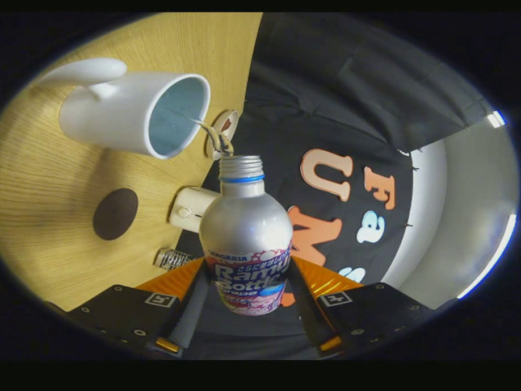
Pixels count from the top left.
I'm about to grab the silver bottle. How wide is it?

59 mm

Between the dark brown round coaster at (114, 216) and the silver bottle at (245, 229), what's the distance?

211 mm

